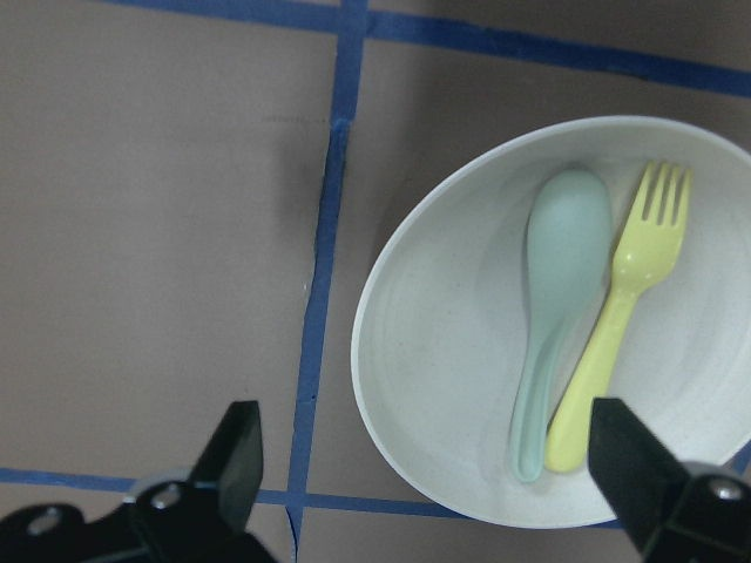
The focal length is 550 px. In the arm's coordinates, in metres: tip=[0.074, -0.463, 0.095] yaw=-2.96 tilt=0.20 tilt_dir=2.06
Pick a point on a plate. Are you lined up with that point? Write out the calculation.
Plate: at (439, 334)
Going straight down, the gripper lands at: (402, 287)
Gap right in the image ≈ 0.017 m
Gap up in the image ≈ -0.027 m
Image right, in the arm's axes = (cos(yaw), sin(yaw)) = (cos(-2.96), sin(-2.96)) = (-0.984, -0.181)
Image up, in the arm's axes = (-sin(yaw), cos(yaw)) = (0.181, -0.984)
Move = gap right · image right + gap up · image up = 0.017 · (-0.984, -0.181) + (-0.027) · (0.181, -0.984) = (-0.022, 0.023) m
Goal = tip + move = (0.074, -0.463) + (-0.022, 0.023) = (0.052, -0.440) m
Length of the move = √((-0.022)² + 0.023²) = 0.032 m
Lined up (within 0.02 m)? 0.032 ≥ 0.02, so no
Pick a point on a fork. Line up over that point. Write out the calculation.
Fork: at (648, 251)
Going straight down, the gripper lands at: (402, 287)
Gap right in the image ≈ 0.102 m
Gap up in the image ≈ 0.018 m
Image right, in the arm's axes = (cos(yaw), sin(yaw)) = (cos(-2.96), sin(-2.96)) = (-0.984, -0.181)
Image up, in the arm's axes = (-sin(yaw), cos(yaw)) = (0.181, -0.984)
Move = gap right · image right + gap up · image up = 0.102 · (-0.984, -0.181) + 0.018 · (0.181, -0.984) = (-0.097, -0.036) m
Goal = tip + move = (0.074, -0.463) + (-0.097, -0.036) = (-0.023, -0.499) m
Length of the move = √((-0.097)² + (-0.036)²) = 0.103 m
Lined up before moving (within 0.02 m)? 0.103 ≥ 0.02, so no
